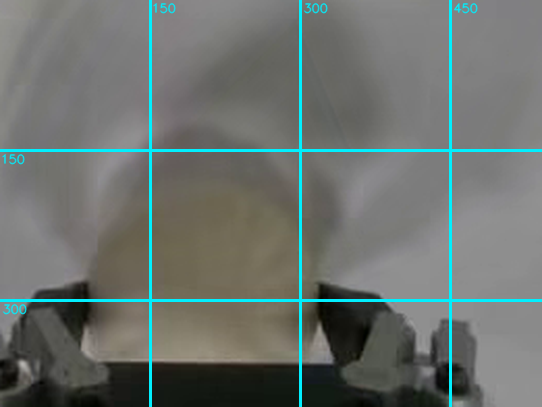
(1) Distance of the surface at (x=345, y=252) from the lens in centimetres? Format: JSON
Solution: {"value_cm": 25.3}
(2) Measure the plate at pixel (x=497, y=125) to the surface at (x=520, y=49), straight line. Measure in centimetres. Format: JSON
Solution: {"value_cm": 2.7}
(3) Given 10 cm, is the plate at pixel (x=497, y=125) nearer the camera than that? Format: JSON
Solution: {"value": false}
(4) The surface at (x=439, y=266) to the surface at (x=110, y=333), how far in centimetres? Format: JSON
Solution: {"value_cm": 11.9}
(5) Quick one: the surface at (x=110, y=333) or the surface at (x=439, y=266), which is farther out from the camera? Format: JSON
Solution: {"value": "surface at (x=439, y=266)"}
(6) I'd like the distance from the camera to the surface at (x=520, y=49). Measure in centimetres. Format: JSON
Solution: {"value_cm": 24.4}
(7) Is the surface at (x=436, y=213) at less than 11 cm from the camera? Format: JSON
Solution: {"value": false}
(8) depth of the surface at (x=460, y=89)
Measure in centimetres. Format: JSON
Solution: {"value_cm": 24.6}
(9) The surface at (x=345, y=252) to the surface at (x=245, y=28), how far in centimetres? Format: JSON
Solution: {"value_cm": 8.8}
